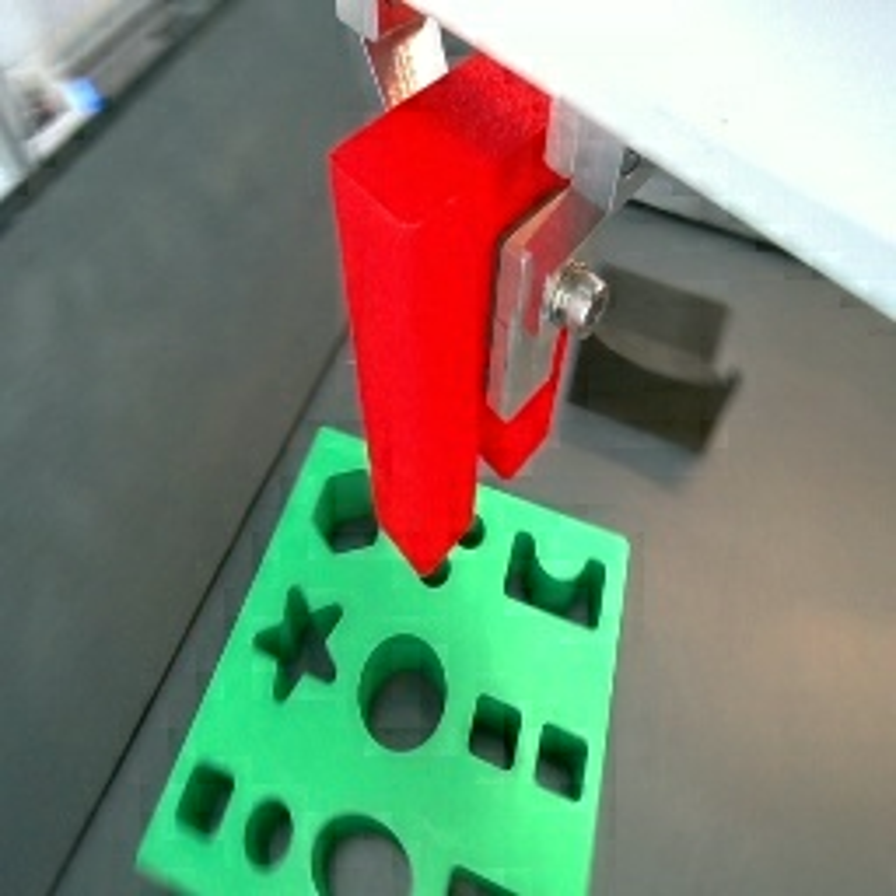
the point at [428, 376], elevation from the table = 27.9cm
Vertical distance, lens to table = 37.6cm
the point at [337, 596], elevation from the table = 5.0cm
